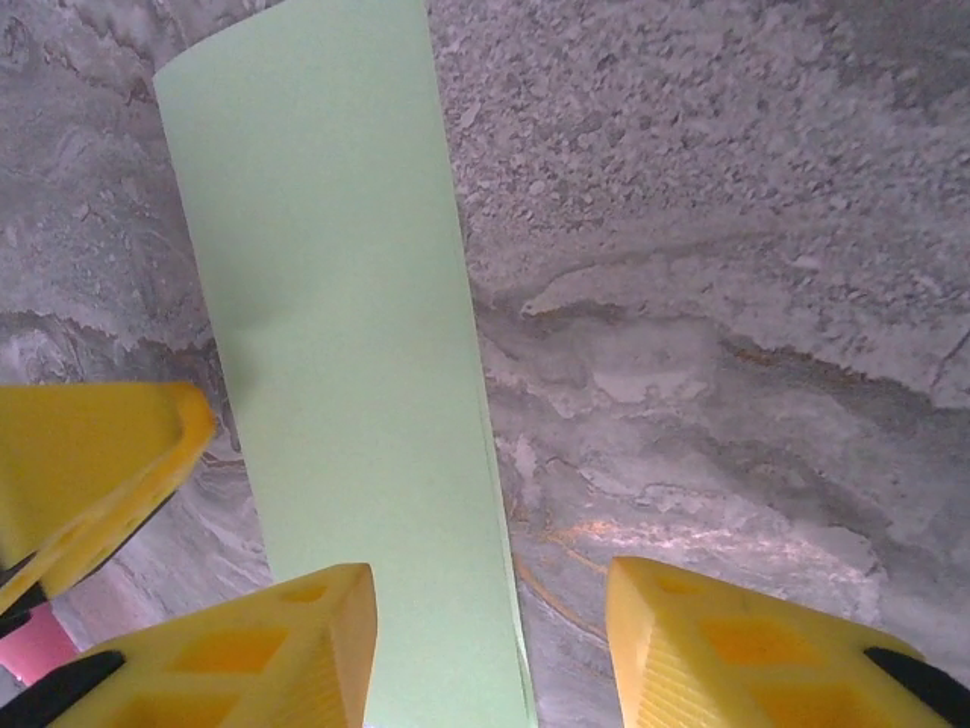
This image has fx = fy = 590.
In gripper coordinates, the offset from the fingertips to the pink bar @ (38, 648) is 28.0 centimeters left, 24.5 centimeters down and 18.8 centimeters forward.
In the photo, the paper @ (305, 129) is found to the left of the gripper.
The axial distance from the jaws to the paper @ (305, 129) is 8.5 centimeters.
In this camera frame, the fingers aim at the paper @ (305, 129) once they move up.
